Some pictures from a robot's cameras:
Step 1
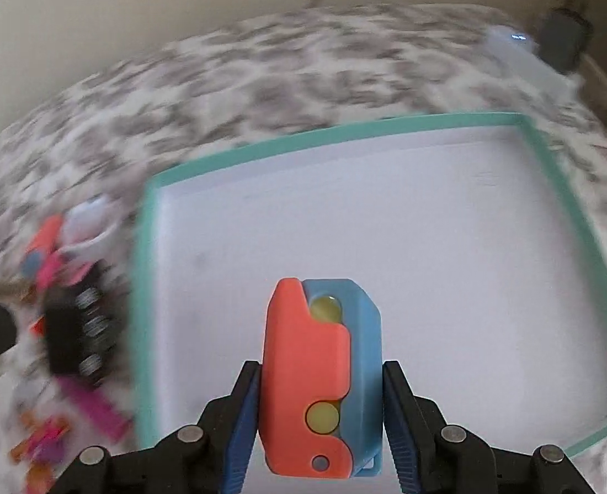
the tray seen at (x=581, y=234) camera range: 0.174m
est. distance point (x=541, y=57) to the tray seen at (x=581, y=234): 0.209m
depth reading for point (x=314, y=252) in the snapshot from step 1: 0.215m
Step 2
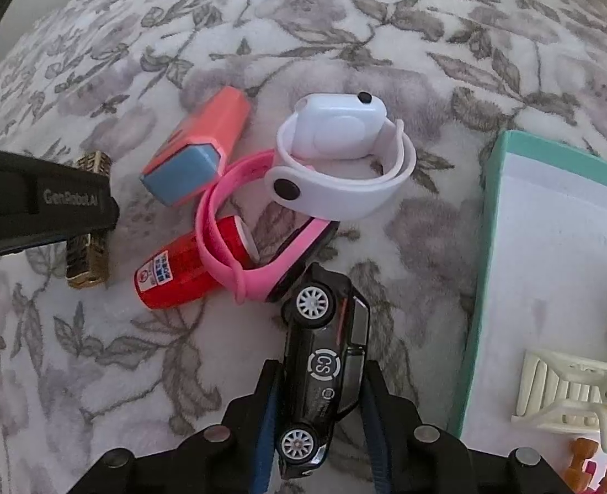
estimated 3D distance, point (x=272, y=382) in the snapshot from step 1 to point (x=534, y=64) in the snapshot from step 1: 0.377m
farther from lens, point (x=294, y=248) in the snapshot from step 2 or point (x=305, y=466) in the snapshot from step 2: point (x=294, y=248) in the snapshot from step 2
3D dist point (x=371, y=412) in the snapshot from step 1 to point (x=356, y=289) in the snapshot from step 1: 0.043m
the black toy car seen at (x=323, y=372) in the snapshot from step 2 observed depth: 0.098m
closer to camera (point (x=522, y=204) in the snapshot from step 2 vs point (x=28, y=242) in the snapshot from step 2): point (x=28, y=242) in the snapshot from step 2
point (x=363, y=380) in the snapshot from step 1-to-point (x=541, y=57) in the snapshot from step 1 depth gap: 0.143m
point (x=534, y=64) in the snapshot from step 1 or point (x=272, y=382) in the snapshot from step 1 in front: point (x=272, y=382) in the snapshot from step 1
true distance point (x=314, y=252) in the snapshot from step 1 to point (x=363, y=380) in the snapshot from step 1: 0.121m
